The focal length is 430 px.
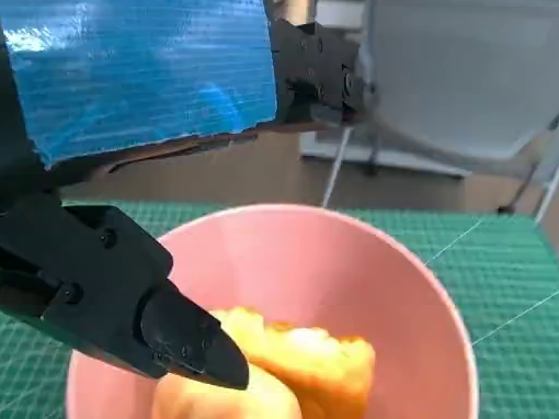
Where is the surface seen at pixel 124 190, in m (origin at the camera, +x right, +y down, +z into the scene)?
(-0.539, -0.067, 1.489)

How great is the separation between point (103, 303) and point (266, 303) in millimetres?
241

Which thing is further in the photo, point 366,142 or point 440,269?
point 366,142

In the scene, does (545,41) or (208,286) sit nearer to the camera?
(208,286)

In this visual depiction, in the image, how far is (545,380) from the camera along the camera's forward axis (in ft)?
0.99

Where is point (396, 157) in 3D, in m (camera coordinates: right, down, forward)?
(0.431, -0.193, 1.588)

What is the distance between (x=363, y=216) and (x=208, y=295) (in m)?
0.19

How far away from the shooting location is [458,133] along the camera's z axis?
3.124 ft

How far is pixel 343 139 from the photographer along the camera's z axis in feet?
3.93

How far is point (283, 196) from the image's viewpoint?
149.4 cm

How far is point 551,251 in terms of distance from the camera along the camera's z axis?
39.3 cm

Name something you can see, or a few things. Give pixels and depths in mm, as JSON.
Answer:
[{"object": "bread", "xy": [289, 376], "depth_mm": 230}, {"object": "bowl", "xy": [412, 297], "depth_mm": 260}]

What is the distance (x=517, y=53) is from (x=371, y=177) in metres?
0.81

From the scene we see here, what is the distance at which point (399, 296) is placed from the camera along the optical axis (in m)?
0.27

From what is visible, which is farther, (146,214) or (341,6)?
(341,6)

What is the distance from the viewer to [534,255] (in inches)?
15.35

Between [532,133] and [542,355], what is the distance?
72.7cm

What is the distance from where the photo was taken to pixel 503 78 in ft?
2.76
